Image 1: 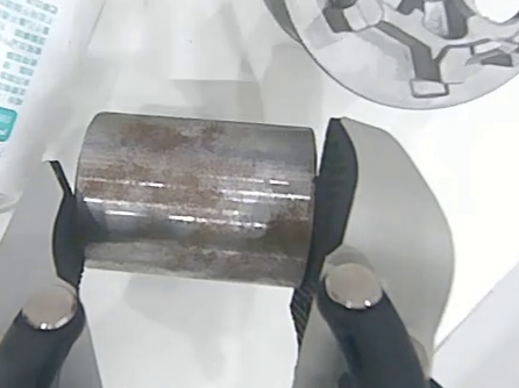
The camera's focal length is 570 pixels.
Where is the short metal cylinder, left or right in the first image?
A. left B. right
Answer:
A.
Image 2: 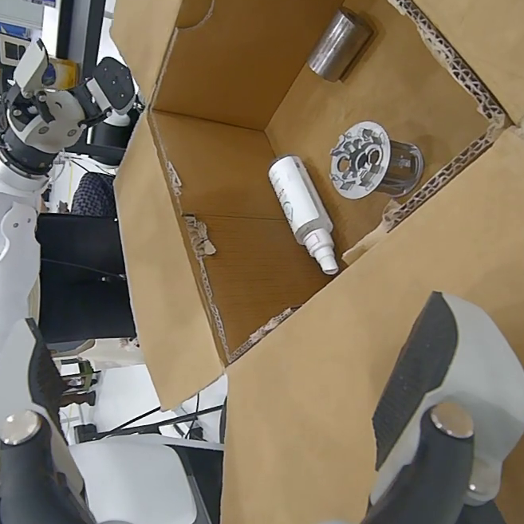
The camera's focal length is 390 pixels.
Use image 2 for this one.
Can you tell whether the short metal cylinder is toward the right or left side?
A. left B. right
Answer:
B.
